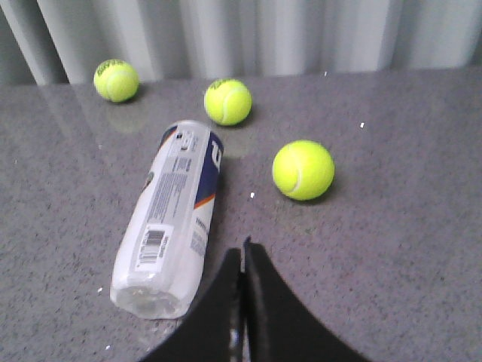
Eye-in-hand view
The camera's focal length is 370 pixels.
> Which side of the frame, right or left, holds the Wilson tennis ball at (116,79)?
left
> After spinning the image half a turn, is the Wilson tennis ball on the left-hand side?
no
